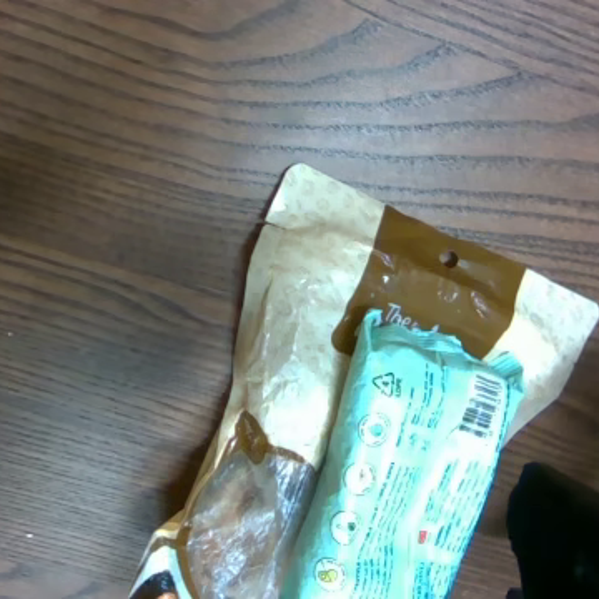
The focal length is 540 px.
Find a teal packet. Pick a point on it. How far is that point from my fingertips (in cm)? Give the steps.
Where the fingertips would meet: pixel (218, 492), depth ≈ 9.5 cm
Teal packet: pixel (430, 400), depth ≈ 20.0 cm
Forward = object depth - fingertip depth = 20.0 - 9.5 = 10.5 cm
Right of the fingertips ≈ 7.7 cm
Down from the fingertips ≈ 0.3 cm
Total distance = √(forward² + right² + down²) = √(10.5² + 7.7² + 0.3²) = 13.0 cm
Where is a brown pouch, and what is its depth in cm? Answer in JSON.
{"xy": [348, 258], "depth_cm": 21.1}
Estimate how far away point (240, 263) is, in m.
0.229
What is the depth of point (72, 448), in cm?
25.2
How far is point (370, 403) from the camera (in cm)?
20.6
